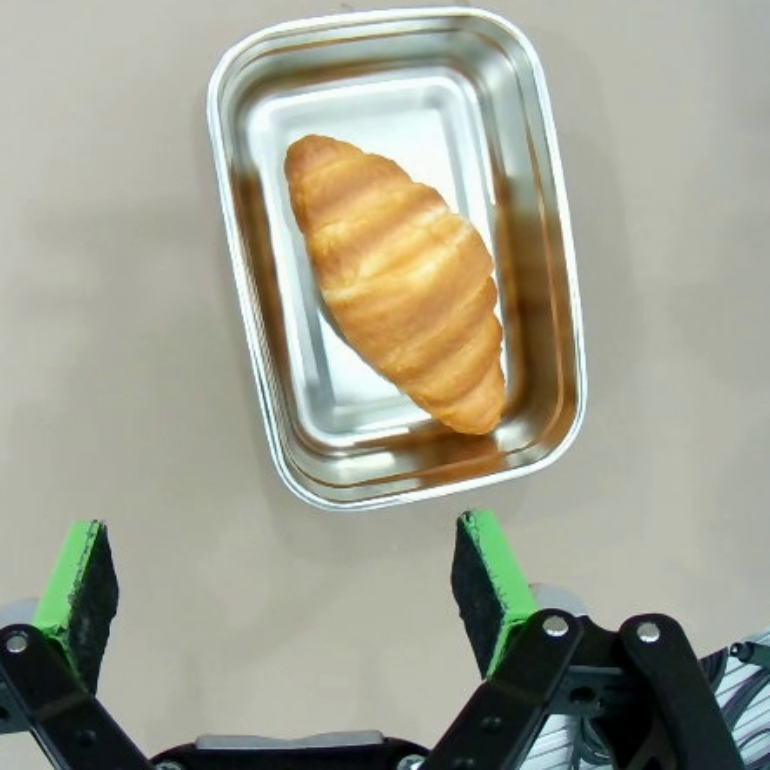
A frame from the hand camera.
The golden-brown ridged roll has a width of 0.07 metres.
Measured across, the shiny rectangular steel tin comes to 0.14 metres.
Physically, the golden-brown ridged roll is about 0.14 metres in length.
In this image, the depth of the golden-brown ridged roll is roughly 0.25 metres.
